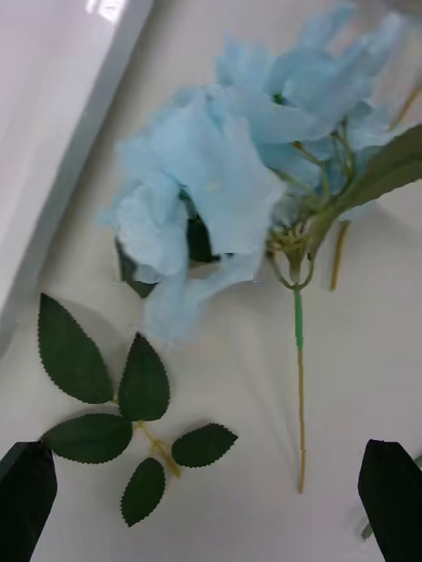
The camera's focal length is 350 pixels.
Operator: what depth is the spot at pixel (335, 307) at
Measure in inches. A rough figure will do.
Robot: 9 inches
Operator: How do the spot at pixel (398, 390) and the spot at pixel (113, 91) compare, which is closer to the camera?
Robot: the spot at pixel (113, 91)
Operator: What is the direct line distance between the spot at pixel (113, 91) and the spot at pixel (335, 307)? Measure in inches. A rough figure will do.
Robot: 8 inches
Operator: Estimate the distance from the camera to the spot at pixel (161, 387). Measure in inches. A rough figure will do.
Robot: 9 inches
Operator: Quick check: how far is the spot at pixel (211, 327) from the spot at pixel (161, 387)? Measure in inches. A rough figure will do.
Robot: 2 inches
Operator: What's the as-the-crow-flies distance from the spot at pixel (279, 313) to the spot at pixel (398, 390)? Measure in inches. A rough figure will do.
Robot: 4 inches
